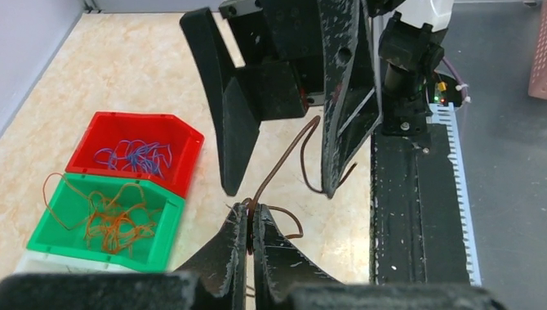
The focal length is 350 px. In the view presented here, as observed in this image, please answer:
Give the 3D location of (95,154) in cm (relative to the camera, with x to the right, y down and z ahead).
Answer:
(-28.8, -0.1, 55.1)

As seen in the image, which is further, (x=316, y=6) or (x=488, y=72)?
(x=488, y=72)

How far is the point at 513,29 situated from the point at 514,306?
52.6 centimetres

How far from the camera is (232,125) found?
24.0 centimetres

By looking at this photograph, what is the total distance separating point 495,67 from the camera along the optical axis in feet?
2.15

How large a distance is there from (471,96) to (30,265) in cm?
72.6

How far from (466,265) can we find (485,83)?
0.34 m

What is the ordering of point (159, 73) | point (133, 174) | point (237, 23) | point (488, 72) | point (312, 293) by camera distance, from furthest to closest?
point (159, 73)
point (488, 72)
point (133, 174)
point (237, 23)
point (312, 293)

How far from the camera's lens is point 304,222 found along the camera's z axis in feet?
1.71

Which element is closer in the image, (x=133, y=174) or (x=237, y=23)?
(x=237, y=23)

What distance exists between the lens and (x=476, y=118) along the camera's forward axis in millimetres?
599

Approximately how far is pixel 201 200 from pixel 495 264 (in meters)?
0.42

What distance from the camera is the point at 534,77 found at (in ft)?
1.97

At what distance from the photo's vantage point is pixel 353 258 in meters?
0.49

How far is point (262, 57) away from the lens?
0.829ft

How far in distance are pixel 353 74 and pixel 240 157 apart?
93 mm

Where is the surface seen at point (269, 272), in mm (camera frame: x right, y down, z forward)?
(-1, 26, 76)

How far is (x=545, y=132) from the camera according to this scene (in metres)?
0.57

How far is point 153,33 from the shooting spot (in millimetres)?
803

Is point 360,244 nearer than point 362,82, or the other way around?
point 362,82

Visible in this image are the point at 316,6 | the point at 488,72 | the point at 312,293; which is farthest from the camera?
the point at 488,72

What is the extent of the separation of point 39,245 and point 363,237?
44.2cm

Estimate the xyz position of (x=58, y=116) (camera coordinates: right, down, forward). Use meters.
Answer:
(-0.434, -0.078, 0.681)
